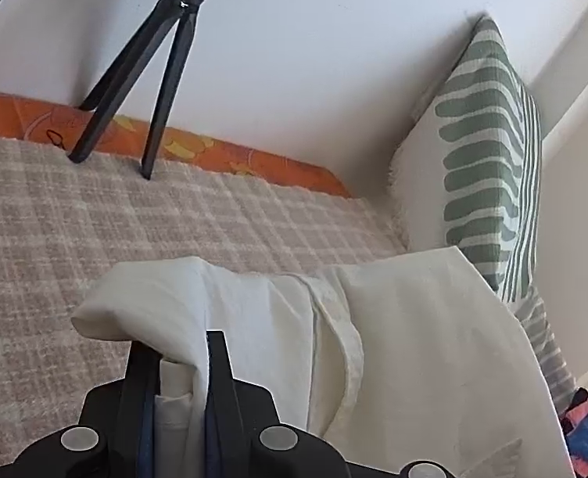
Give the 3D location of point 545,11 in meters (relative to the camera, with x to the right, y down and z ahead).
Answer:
(0.604, -0.488, 0.900)

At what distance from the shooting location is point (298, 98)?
2.137 ft

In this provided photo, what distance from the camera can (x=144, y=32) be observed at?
355mm

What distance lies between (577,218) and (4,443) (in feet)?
5.331

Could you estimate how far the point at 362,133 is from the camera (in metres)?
0.825

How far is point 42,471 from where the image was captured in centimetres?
6.3

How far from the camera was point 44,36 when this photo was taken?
36.0 cm

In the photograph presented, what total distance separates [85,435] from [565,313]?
5.413ft

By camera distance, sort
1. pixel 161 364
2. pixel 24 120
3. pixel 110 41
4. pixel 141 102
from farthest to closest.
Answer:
pixel 141 102, pixel 110 41, pixel 24 120, pixel 161 364

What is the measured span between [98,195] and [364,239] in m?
0.420

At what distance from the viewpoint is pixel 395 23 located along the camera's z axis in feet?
2.117

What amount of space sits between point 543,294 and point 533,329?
414mm

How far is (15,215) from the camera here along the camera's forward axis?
0.943 feet

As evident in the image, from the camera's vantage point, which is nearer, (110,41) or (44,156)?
(44,156)

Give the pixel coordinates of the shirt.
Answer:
(407,342)

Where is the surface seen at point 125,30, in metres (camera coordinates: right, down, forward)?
(-0.154, -0.202, 0.410)

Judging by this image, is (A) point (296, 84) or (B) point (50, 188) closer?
(B) point (50, 188)

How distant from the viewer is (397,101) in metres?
0.813
